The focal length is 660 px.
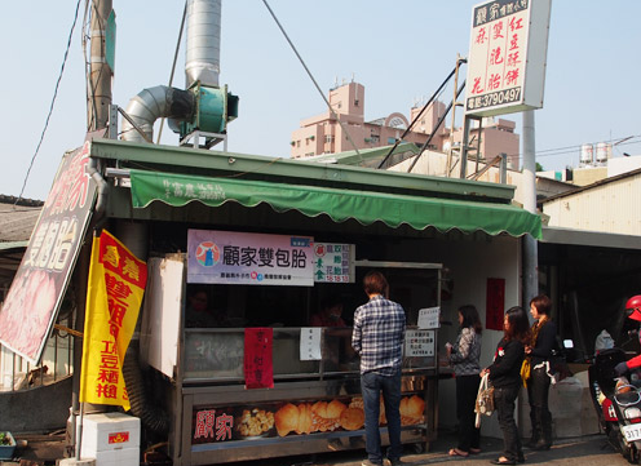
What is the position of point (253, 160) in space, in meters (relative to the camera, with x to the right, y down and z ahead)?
(-0.76, -0.82, 7.51)

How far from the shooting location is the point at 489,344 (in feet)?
29.6

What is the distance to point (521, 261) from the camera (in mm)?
8714

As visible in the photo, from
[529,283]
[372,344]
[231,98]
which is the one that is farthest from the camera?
[231,98]

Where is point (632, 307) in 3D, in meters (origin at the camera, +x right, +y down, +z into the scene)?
(3.64, 0.87, 7.55)

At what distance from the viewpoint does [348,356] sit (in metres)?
7.66

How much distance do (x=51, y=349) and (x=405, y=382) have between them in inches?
211

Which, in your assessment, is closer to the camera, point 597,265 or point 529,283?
point 529,283

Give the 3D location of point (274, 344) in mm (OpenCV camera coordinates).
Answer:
(-504, 1223, 7180)

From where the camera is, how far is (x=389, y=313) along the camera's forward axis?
686cm

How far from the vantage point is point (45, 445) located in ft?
25.1

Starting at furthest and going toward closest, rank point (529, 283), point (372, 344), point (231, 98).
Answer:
point (231, 98) → point (529, 283) → point (372, 344)

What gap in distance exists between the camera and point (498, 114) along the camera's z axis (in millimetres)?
9399

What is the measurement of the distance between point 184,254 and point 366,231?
3.16m

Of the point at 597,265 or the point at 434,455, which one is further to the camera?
the point at 597,265

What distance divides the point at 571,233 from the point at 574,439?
2.86 m

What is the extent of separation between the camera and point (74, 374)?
748cm

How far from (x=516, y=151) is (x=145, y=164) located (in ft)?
178

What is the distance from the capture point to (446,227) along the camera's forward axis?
762 cm

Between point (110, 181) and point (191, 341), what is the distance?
1.83m

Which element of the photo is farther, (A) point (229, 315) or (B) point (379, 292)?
(A) point (229, 315)

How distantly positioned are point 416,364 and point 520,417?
182 cm

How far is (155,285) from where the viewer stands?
713 cm
